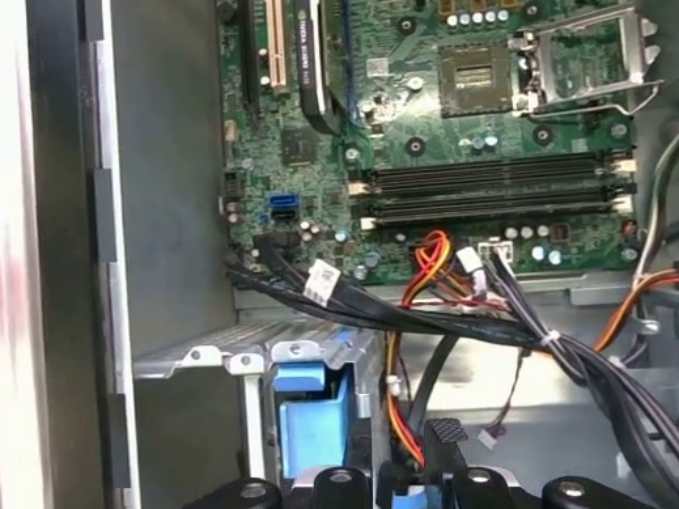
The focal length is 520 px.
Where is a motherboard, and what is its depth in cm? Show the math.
Location: (383, 43)
Edge pixels: (222, 104), (616, 101)
Size in pixels = √((616 - 222)² + (104 - 101)²) = 394 px
Real size ≈ 23.4 cm
Depth = focal length · real size / size in pixels = 520 · 23.4 / 394 = 30.9 cm
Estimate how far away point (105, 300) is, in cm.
17.4
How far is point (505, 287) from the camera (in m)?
0.26
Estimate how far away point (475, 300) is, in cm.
25.3
